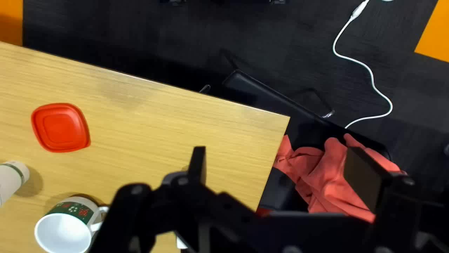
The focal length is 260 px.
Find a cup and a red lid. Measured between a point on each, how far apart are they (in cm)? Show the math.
Cup: at (66, 228), depth ≈ 60.7 cm
Red lid: at (58, 120), depth ≈ 57.4 cm
Gap in the image plane ≈ 25.4 cm
Depth gap = 60.7 − 57.4 = 3.3 cm
Distance = √(gap in the image plane² + depth gap²) = √(25.4² + 3.3²) = 25.6 cm
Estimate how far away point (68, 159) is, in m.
0.608
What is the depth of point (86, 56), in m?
1.286
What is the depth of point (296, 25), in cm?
124.9
